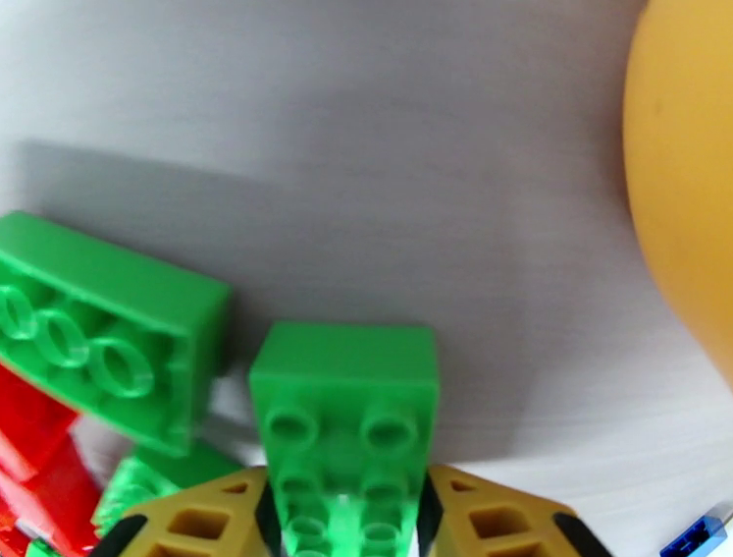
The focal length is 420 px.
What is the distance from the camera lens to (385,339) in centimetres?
7.6

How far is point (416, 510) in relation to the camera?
77mm

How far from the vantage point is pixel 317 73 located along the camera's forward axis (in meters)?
0.062

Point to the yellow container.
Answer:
[698, 202]

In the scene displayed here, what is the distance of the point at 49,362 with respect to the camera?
0.066 metres

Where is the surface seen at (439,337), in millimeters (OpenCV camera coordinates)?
(14, 12, 81)

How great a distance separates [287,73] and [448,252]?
42mm

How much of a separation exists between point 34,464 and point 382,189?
0.117 metres

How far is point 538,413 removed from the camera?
87 millimetres

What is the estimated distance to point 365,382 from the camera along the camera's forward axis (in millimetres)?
64

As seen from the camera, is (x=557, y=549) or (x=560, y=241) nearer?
(x=557, y=549)

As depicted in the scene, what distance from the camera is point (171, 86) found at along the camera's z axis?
6.4 cm

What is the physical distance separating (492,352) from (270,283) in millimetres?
46

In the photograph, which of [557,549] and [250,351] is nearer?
[557,549]

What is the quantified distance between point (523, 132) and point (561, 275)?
0.093 ft

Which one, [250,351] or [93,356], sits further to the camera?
[250,351]

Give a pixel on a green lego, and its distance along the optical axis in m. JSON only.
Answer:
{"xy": [344, 409], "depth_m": 0.066}

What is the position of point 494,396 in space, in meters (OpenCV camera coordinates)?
(0.028, 0.026, 0.086)

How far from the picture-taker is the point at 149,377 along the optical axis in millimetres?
63
